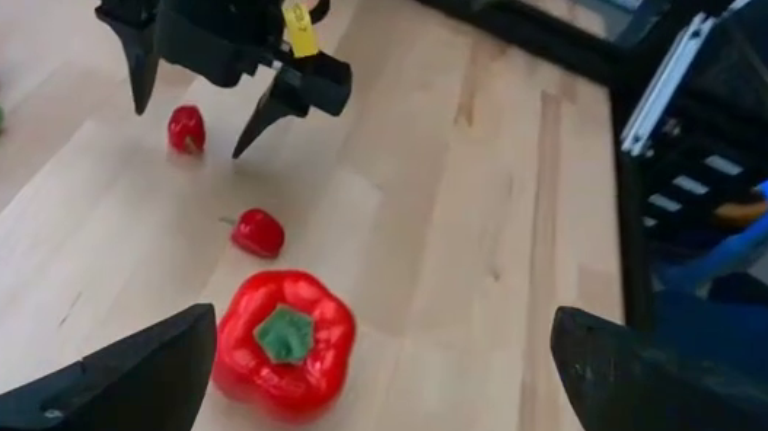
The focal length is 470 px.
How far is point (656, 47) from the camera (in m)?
0.537
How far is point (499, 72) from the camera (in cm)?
53.9
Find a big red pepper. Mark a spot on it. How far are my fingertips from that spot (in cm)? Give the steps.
Where the fingertips would meet: pixel (376, 335), depth ≈ 11.0 cm
Big red pepper: pixel (284, 342), depth ≈ 22.9 cm
Forward = object depth - fingertip depth = 22.9 - 11.0 = 11.9 cm
Right of the fingertips ≈ -3.3 cm
Down from the fingertips ≈ 2.5 cm
Distance = sqrt(forward^2 + right^2 + down^2) = sqrt(11.9^2 + (-3.3)^2 + 2.5^2) = 12.6 cm
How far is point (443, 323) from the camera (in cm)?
34.9
